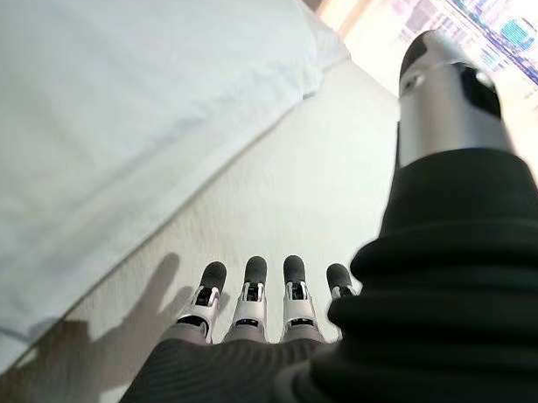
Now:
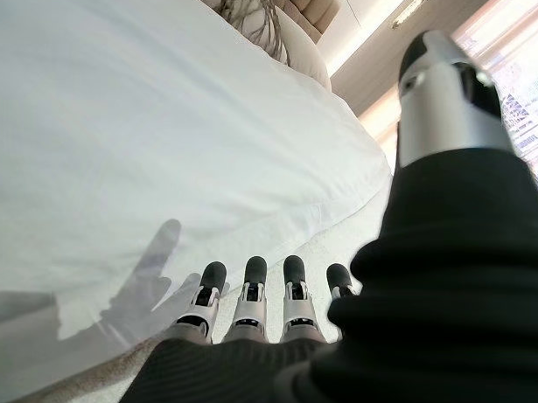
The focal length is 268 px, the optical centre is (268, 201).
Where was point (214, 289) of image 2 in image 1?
on the gripper
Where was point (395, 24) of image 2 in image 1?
out of view
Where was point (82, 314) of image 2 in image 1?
[75, 61]
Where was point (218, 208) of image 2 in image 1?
[154, 17]
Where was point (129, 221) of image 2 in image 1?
[87, 19]
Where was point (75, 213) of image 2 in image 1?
[47, 15]
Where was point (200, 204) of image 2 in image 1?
[138, 14]
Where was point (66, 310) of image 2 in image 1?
[64, 59]
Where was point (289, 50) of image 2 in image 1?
out of view
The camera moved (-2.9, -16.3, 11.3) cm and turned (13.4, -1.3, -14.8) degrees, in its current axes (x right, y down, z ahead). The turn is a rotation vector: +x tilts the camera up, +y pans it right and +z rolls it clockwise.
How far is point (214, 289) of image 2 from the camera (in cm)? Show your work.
Match in image 1: it moves with the camera, so can't triangulate
Estimated depth ≈ 10.9 cm
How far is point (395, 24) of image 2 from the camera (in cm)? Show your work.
Match in image 1: out of view, so can't triangulate
Estimated depth ≈ 202.1 cm
